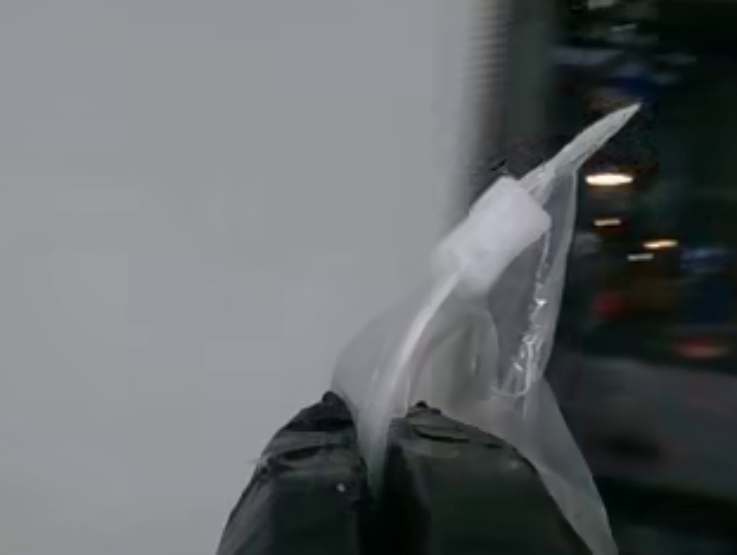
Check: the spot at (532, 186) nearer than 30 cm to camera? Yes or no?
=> yes
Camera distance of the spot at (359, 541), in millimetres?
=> Maybe 68 mm.
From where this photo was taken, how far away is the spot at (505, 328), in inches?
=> Maybe 4.3 in.
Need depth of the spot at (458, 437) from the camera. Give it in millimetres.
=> About 83 mm.
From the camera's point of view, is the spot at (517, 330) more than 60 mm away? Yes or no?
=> yes
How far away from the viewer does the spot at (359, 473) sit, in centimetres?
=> It's about 7.9 cm away.
